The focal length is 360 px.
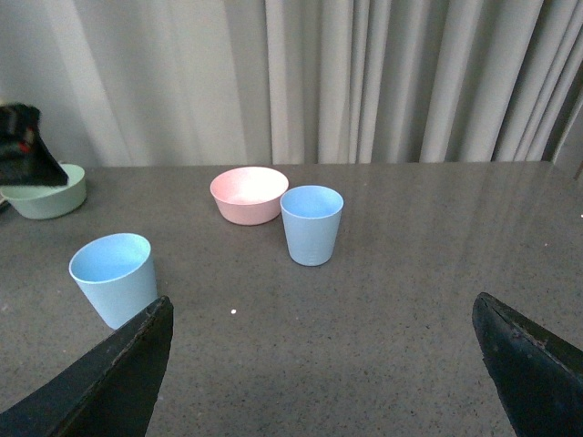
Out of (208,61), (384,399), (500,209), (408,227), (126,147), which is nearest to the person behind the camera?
(384,399)

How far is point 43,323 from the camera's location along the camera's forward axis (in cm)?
39.1

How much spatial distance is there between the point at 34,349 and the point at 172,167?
0.422 meters

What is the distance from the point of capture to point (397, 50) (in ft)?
2.000

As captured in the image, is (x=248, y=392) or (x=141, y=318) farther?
(x=248, y=392)

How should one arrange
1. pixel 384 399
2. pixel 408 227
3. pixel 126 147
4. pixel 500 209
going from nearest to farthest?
1. pixel 384 399
2. pixel 408 227
3. pixel 500 209
4. pixel 126 147

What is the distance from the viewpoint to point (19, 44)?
0.605 meters

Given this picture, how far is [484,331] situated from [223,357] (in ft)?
0.989

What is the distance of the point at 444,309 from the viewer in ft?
1.314

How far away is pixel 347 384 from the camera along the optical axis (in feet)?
1.076

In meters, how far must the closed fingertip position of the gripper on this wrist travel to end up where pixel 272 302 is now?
0.321

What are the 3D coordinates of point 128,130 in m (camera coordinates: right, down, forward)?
(-0.312, -0.177, 0.691)

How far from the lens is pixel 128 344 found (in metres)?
0.077

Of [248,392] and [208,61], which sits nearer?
[248,392]

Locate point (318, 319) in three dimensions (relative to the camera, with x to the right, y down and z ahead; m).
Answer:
(0.029, 0.104, 0.392)

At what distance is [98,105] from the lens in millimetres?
656

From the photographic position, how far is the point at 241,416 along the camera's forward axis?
30.5 centimetres

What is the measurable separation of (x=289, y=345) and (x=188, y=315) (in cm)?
11.8

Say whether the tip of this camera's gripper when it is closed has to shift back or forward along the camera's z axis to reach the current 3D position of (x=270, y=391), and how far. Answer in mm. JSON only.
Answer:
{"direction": "forward", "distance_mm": 223}

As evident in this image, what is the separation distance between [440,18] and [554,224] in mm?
376

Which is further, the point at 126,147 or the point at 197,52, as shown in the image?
the point at 126,147

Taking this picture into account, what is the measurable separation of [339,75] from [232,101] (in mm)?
193

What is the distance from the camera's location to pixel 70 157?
738 mm

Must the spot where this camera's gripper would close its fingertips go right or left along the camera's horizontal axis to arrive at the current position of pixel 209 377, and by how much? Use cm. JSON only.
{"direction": "left", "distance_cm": 8.5}

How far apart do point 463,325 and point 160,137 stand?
0.617 metres

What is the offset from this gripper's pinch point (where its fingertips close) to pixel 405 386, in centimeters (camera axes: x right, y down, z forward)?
(9.5, 12.5, 22.5)

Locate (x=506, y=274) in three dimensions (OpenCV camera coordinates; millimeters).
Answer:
(267, 64, 446)
